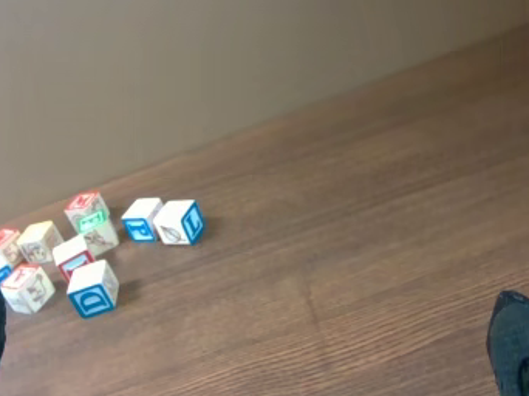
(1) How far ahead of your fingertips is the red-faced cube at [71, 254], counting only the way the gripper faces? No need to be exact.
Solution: ~29 cm
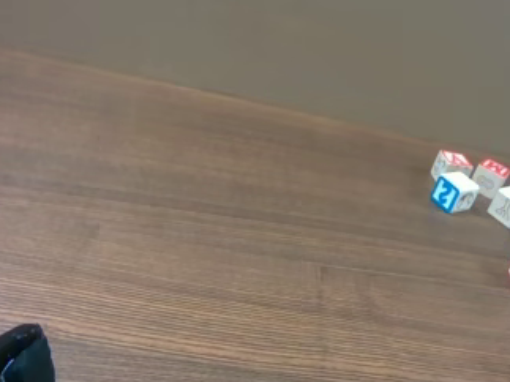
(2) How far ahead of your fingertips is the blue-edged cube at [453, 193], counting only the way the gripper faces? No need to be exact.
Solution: ~37 cm
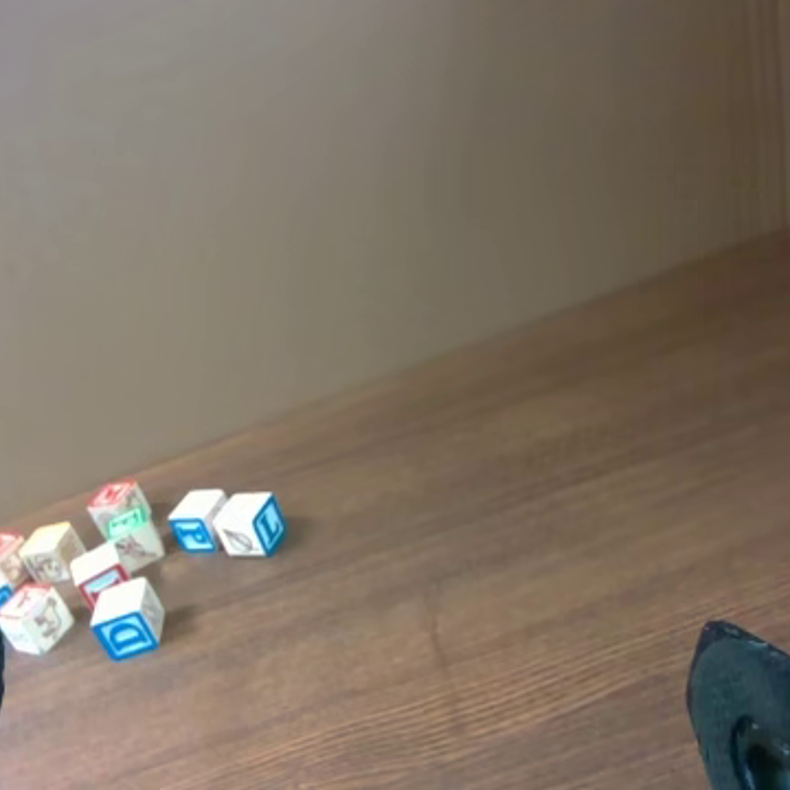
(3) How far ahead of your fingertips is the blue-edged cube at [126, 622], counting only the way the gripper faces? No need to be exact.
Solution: ~24 cm
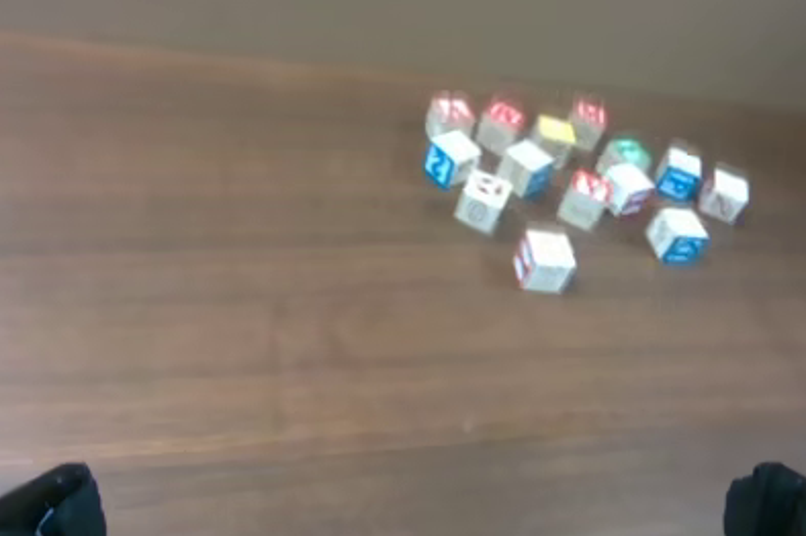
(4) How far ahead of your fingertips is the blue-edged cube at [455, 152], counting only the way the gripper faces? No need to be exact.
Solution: ~42 cm
